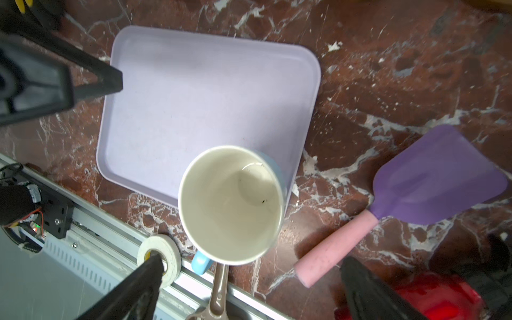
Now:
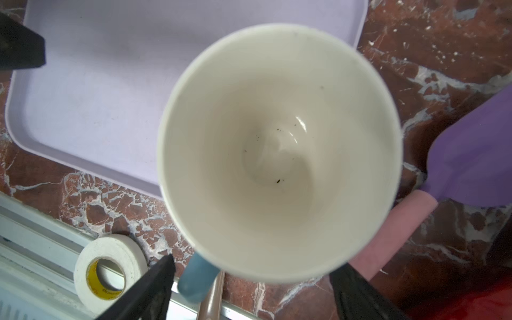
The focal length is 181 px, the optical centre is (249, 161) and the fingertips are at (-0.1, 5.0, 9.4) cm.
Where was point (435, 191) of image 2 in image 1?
[379, 211]
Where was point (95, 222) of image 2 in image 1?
[147, 225]
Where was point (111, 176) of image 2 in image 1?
[156, 196]
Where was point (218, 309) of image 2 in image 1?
[225, 289]
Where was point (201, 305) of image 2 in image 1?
[214, 285]
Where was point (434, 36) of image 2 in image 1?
[378, 91]
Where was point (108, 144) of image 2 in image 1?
[155, 174]
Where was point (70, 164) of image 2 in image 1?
[132, 188]
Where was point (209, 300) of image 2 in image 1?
[220, 282]
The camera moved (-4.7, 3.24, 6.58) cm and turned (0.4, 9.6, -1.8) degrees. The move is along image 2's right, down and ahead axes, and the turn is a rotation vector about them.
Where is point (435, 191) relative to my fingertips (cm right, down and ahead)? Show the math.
Match in image 1: (379, 211)
Lens distortion: small
With the camera's turn undone = (379, 211) rotated by (-0.4, -9.6, 1.8) degrees = (336, 211)
Parallax in x = 336 − 435 = -99 px
Pixels from centre = 336 − 249 = 87 px
Depth = (focal length × move right − pixels from centre × move ahead) ÷ parallax = (181 × (-4.7) − 87 × 6.58) ÷ (-99) = (-850.7 − 572.46) ÷ (-99) = -1423.16 ÷ (-99) = 14.4 cm
Right of the camera = (x − centre x) × depth ÷ focal length = (435 − 249) × 14.4 ÷ 181 = 14.8 cm
Down from the camera = (y − centre y) × depth ÷ focal length = (191 − 161) × 14.4 ÷ 181 = 2.4 cm
Offset = (right, down, depth) − fingertips = (14.8, 2.4, 14.4) − (-0.1, 5.0, 9.4) = (14.9, -2.6, 5.0) cm
Between the fingers? no
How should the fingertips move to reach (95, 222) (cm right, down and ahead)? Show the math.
Match in image 1: (147, 225)
Lens distortion: small
With the camera's turn undone = (147, 225) rotated by (-0.4, -9.6, 1.8) degrees = (100, 230)
Parallax in y = 230 − 222 = 8 px, too small to triangulate
Depth by eye ≈ 19.0 cm
Right of the camera ≈ -16.2 cm
Down from the camera ≈ 6.0 cm
Offset = (right, down, depth) − fingertips = (-16.2, 6.0, 19.0) − (-0.1, 5.0, 9.4) = (-16.1, 1.0, 9.6) cm
Between the fingers? no
